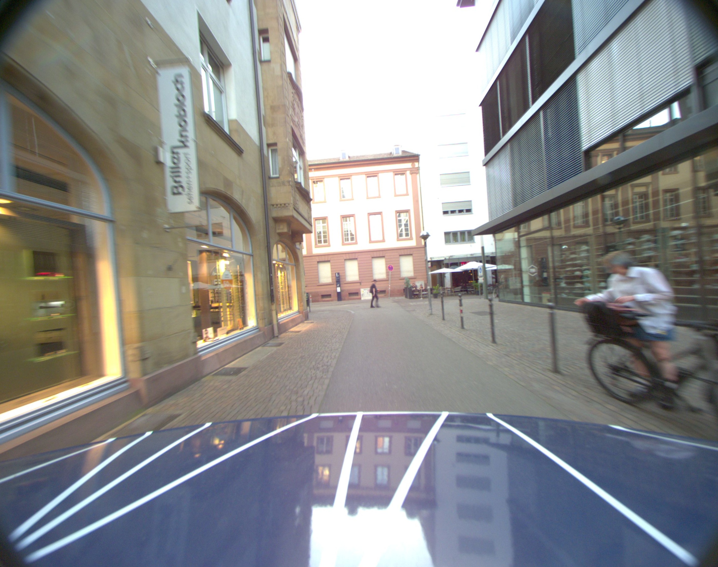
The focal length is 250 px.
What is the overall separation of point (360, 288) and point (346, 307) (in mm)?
6687

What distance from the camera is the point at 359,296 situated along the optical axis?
24935 mm

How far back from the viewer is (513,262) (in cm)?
2448

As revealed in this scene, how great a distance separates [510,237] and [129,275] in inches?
1097

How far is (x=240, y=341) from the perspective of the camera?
6.26 m

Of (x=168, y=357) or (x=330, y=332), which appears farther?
(x=330, y=332)

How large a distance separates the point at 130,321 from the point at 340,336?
18.4 ft

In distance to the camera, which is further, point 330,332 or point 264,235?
point 330,332

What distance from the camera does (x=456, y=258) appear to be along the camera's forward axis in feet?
80.7

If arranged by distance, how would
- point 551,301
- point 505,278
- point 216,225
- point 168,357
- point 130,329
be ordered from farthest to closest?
point 505,278
point 551,301
point 216,225
point 168,357
point 130,329

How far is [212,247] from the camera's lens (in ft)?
24.6

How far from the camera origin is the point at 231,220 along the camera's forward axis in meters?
6.28

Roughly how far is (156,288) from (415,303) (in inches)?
620

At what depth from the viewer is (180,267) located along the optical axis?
13.7 ft

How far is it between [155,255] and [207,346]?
234cm

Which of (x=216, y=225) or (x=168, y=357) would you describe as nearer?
(x=168, y=357)

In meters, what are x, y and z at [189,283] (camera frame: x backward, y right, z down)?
(-5.25, -3.55, -0.05)

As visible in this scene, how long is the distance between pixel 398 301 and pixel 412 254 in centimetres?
607

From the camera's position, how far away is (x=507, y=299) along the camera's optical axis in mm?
15695

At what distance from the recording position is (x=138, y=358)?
333cm

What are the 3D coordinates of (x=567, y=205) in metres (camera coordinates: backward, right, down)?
(-8.48, 6.96, -2.72)

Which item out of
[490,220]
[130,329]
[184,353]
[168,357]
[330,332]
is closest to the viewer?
[130,329]

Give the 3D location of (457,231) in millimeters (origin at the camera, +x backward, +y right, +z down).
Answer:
(-24594, 9449, -5356)
